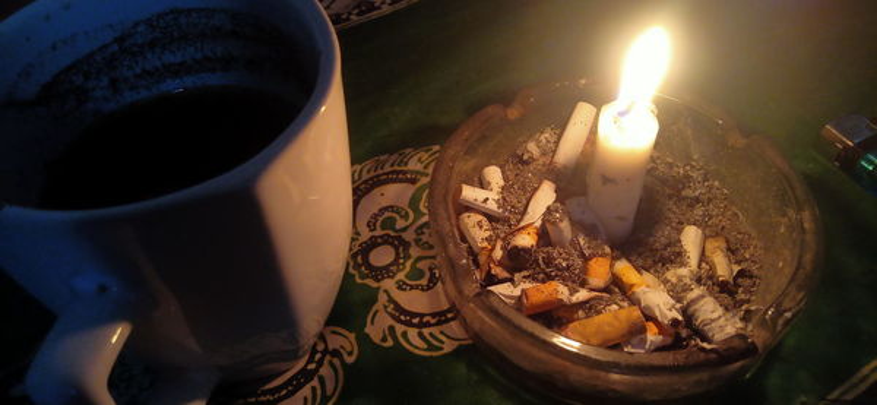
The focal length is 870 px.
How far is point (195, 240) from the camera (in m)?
0.18
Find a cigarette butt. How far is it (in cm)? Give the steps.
Position in the image: (607, 328)
Edge pixels: (562, 334), (645, 322)
Apparent size = √((645 - 562)² + (334 - 322)²) = 84 px
Physical size ≈ 2.3 cm
Depth = focal length · physical size / apparent size = 870 · 2.3 / 84 = 23.8 cm
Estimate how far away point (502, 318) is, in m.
0.23
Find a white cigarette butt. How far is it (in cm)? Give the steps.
Position in the image: (573, 138)
Edge pixels: (560, 174), (588, 104)
Apparent size = √((588 - 560)² + (174 - 104)²) = 75 px
Physical size ≈ 2.5 cm
Depth = focal length · physical size / apparent size = 870 · 2.5 / 75 = 29.0 cm
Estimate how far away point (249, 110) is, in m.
0.24
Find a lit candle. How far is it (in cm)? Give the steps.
Position in the image: (627, 136)
Edge pixels: (607, 236), (652, 28)
Apparent size = √((652 - 607)² + (236 - 28)²) = 213 px
Physical size ≈ 6.2 cm
Depth = focal length · physical size / apparent size = 870 · 6.2 / 213 = 25.3 cm
